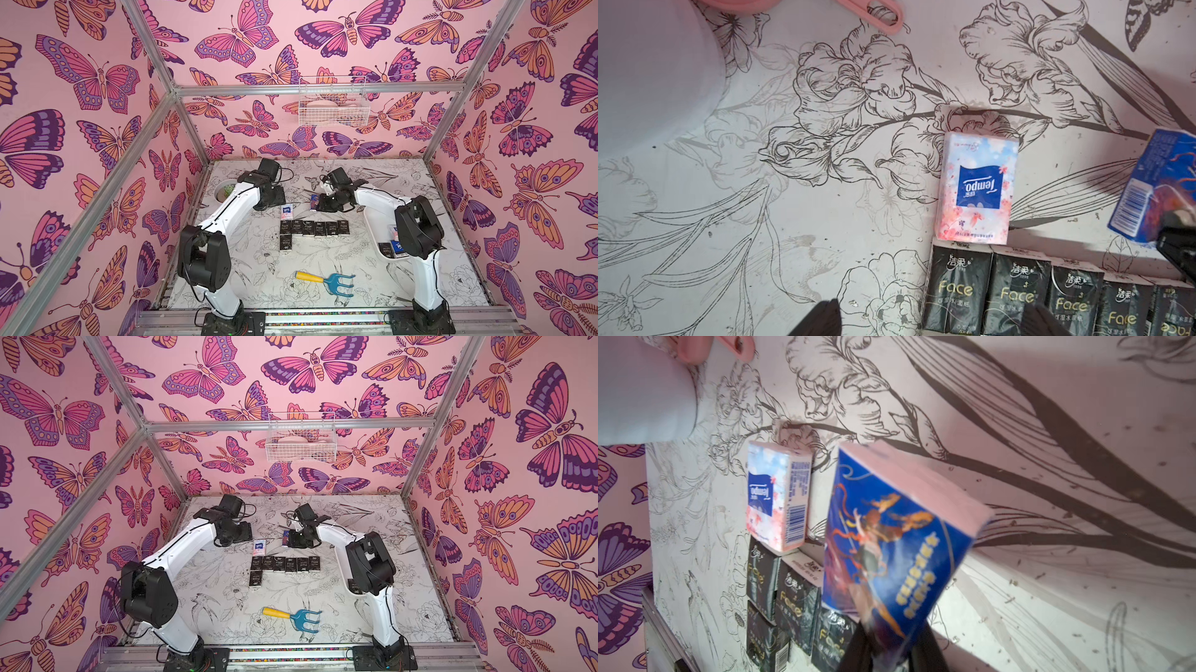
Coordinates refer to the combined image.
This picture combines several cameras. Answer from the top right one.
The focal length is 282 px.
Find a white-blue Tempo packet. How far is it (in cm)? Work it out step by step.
Position in the image: (975, 191)
Edge pixels: (970, 242), (982, 136)
Apparent span = √((982 − 970)² + (242 − 136)²) = 107 px
Physical span ≈ 7.3 cm
Distance from the camera = focal length × physical span ÷ apparent span = 282 × 7.3 ÷ 107 = 19.2 cm
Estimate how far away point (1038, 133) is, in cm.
23.4
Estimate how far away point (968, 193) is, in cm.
20.2
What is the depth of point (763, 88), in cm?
20.7
